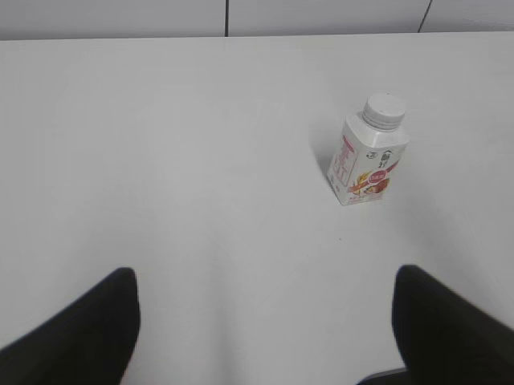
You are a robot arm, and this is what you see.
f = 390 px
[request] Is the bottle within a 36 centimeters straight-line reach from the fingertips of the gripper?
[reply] Yes
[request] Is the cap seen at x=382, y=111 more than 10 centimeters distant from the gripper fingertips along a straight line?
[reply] Yes
